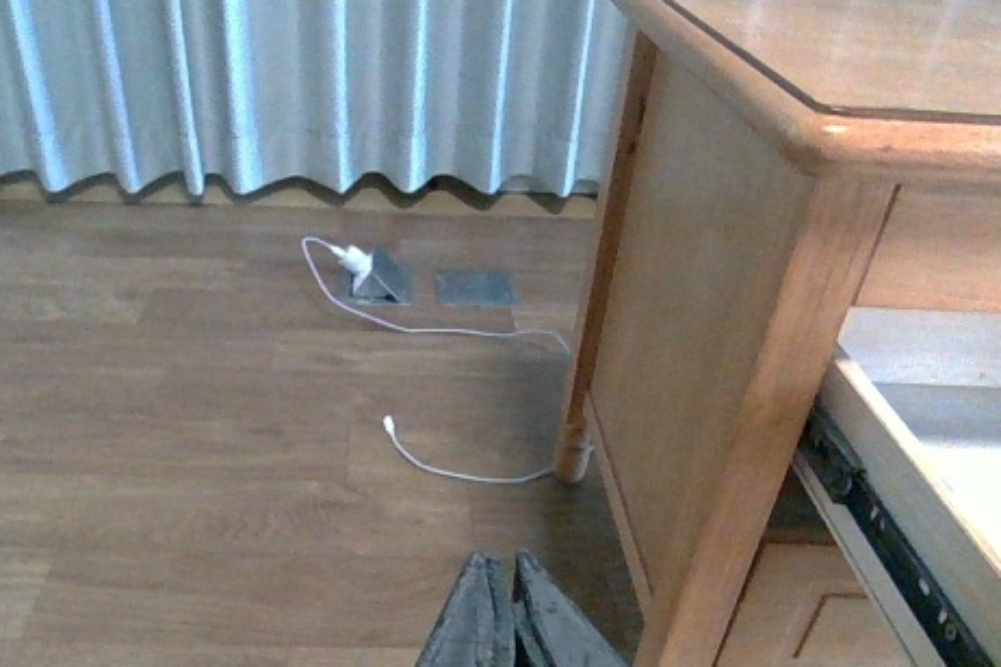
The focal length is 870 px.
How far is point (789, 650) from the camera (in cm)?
57.3
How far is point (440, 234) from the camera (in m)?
1.632
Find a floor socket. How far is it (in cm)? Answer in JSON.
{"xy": [475, 284], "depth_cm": 145.2}
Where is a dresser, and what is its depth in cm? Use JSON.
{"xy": [731, 319], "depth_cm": 48.0}
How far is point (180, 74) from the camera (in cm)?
153.0
